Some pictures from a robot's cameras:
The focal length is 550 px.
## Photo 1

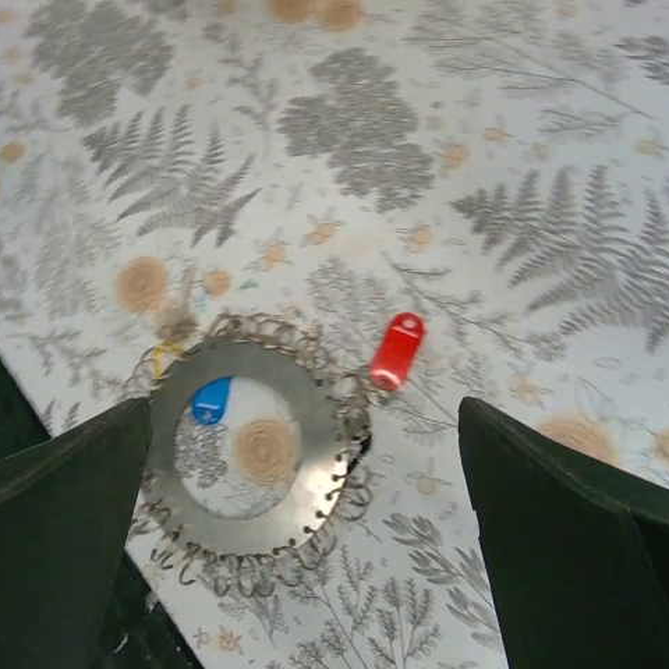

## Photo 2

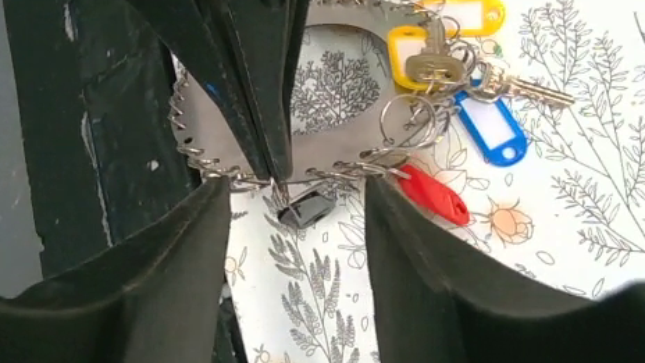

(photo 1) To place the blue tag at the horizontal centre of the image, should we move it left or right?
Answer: right
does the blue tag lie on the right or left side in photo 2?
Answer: right
